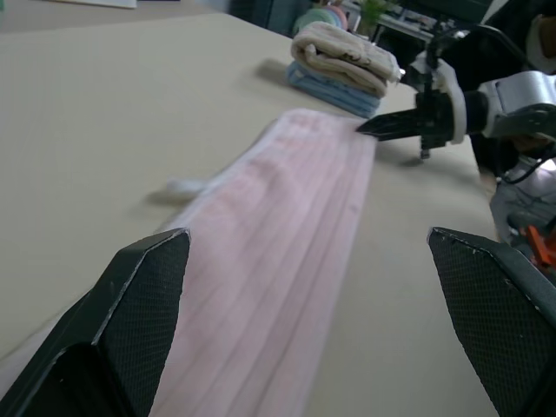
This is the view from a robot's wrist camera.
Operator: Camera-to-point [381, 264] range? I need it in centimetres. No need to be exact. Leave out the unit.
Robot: 25
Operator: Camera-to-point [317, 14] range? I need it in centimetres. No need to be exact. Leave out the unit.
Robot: 132
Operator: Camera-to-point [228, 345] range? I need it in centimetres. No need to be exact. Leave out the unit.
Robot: 17
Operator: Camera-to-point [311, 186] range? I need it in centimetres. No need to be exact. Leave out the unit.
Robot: 30
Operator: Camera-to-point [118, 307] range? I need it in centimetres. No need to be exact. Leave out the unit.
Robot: 6
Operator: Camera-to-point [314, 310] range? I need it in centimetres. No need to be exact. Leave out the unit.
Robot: 20
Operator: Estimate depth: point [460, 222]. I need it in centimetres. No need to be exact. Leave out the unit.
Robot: 33
